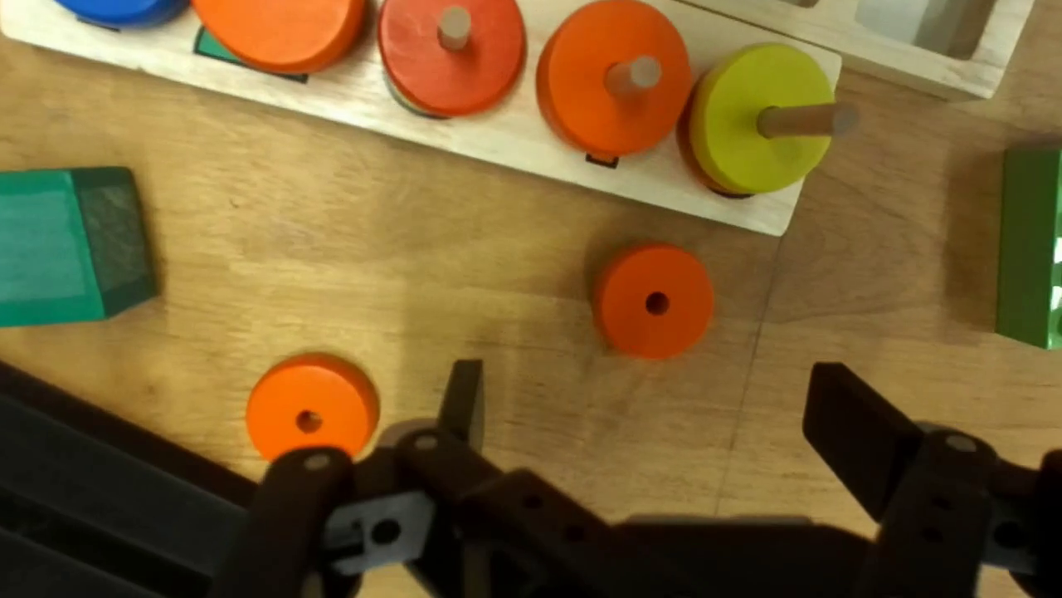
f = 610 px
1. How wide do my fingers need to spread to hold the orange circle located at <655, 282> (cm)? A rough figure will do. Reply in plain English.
Just about 4 cm.
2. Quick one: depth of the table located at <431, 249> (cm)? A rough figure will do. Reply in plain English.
It's 19 cm away.
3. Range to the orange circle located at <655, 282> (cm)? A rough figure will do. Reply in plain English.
18 cm or so.
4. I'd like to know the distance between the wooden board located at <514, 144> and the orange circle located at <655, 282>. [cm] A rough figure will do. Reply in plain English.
I'd say 6 cm.
